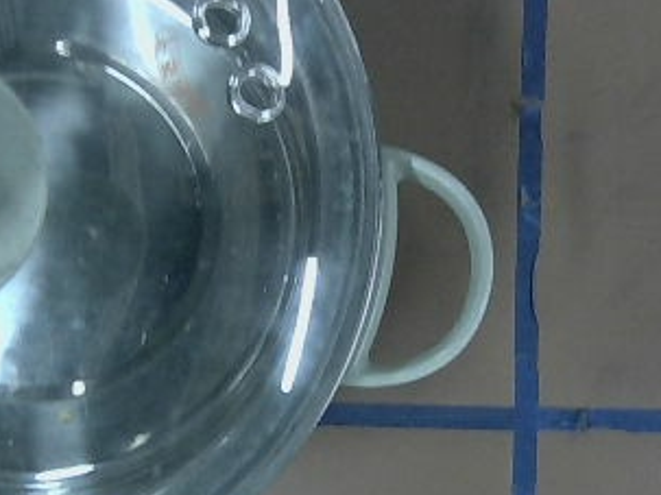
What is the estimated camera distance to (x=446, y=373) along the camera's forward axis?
416 millimetres

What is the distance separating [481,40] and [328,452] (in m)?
0.181

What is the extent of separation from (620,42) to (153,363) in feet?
0.760

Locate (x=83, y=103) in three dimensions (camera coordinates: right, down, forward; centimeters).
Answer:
(-8.9, -5.2, 36.9)

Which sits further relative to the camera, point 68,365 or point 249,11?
point 68,365

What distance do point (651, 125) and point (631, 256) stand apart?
0.180ft

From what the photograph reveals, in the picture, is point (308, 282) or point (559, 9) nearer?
point (308, 282)

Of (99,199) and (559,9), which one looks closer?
(99,199)

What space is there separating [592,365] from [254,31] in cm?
20.6

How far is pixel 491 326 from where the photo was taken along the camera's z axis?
41.8cm

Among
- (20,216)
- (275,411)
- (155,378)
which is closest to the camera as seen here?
(20,216)

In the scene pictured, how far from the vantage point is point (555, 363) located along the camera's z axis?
0.418m

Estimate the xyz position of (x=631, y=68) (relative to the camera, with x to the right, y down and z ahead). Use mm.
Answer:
(125, -74, 426)

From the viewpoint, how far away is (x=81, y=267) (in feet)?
1.219

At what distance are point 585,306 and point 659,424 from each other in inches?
2.29

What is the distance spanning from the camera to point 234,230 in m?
0.360

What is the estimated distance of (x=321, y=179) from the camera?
29.6 centimetres

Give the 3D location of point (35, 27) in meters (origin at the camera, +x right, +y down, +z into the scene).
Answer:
(-0.103, -0.077, 0.361)

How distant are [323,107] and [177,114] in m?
0.097

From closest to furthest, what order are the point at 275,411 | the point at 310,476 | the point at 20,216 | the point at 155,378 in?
the point at 20,216, the point at 275,411, the point at 155,378, the point at 310,476

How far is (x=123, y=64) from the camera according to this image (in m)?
0.367

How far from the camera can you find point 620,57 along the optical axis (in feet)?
1.398

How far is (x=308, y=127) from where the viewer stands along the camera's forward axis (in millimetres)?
299
